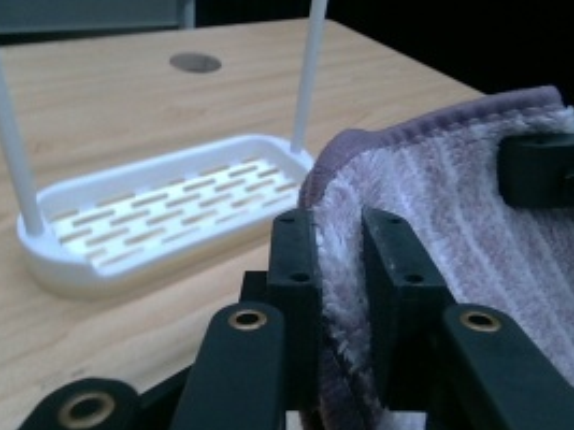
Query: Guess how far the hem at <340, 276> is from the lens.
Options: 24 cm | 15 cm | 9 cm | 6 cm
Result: 9 cm
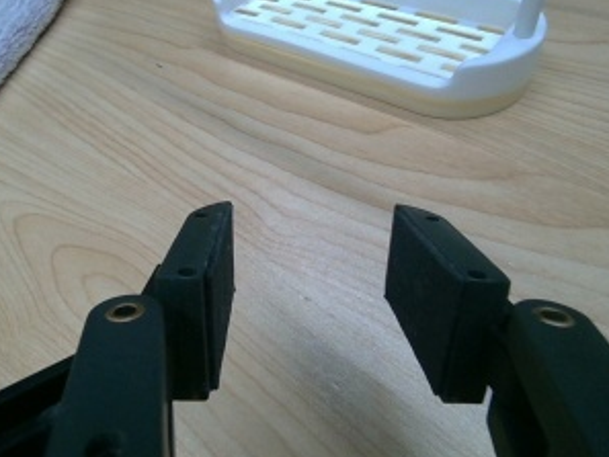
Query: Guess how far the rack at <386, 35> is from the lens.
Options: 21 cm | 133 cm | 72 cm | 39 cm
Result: 21 cm
